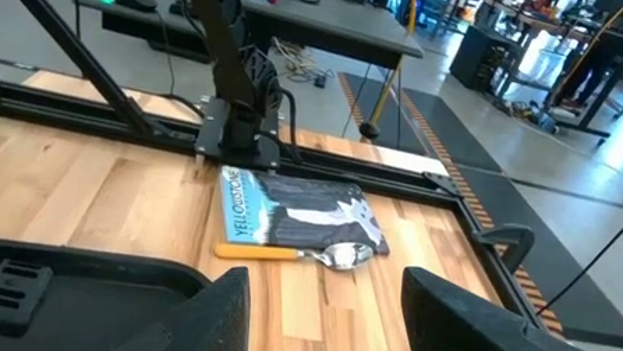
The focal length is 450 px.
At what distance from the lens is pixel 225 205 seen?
59.1 cm

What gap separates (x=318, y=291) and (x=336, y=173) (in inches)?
10.65

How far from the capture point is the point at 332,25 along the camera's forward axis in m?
1.062

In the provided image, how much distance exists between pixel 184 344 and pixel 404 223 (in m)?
0.659

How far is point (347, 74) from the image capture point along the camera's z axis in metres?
4.141

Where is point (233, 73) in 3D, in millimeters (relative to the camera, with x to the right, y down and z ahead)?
(-103, -133, 596)

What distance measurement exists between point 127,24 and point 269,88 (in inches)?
22.70

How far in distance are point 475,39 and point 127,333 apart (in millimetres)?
4998

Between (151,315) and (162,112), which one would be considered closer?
(151,315)

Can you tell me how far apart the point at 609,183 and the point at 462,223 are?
3.718 metres

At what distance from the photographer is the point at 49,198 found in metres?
0.509

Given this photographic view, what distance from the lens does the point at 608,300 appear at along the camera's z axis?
231.2 centimetres

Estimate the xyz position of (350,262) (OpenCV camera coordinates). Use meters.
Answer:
(0.049, 0.111, 0.569)

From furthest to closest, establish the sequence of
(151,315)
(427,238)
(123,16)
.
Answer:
1. (123,16)
2. (427,238)
3. (151,315)

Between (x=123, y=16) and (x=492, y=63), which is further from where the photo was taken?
(x=492, y=63)

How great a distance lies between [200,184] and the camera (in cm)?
62.8

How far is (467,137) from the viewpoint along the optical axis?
3.699m

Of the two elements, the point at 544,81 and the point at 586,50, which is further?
the point at 544,81

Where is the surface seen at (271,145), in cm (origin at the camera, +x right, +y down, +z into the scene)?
(-6.6, -4.7, 73.1)

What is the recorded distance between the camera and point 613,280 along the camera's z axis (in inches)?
98.35

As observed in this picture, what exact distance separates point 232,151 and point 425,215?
32.9cm

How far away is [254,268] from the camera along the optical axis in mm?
518

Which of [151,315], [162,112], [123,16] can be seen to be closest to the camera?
[151,315]
